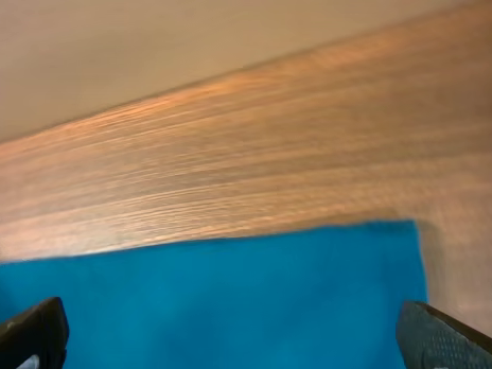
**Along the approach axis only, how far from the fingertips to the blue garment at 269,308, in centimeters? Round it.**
12cm

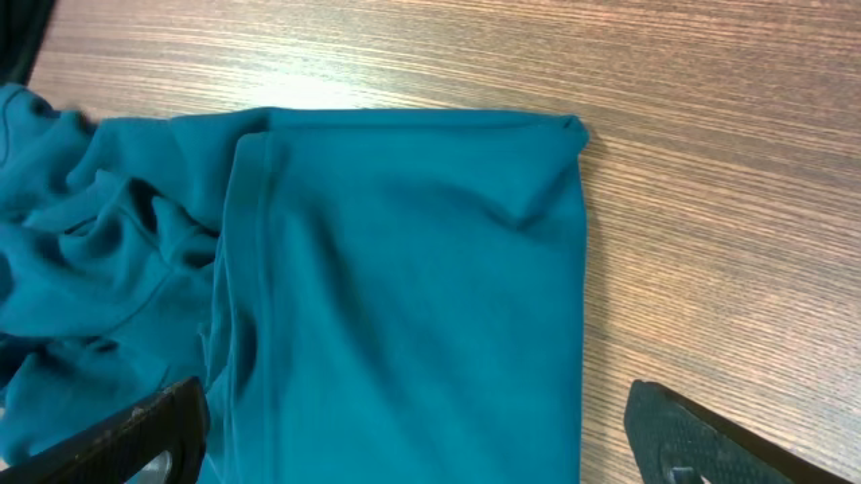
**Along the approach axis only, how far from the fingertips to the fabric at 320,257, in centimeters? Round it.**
14cm

